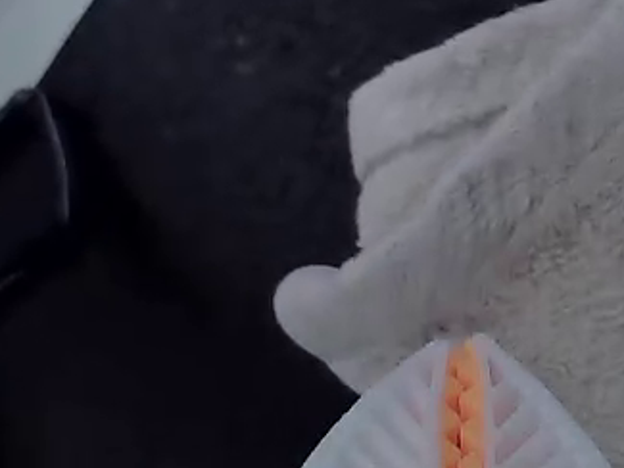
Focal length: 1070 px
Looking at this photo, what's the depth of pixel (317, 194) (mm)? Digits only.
263

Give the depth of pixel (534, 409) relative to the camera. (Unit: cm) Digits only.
12.3

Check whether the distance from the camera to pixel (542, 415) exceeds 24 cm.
no

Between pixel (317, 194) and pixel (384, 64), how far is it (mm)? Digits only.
36

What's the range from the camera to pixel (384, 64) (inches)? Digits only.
10.1

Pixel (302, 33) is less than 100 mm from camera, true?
no

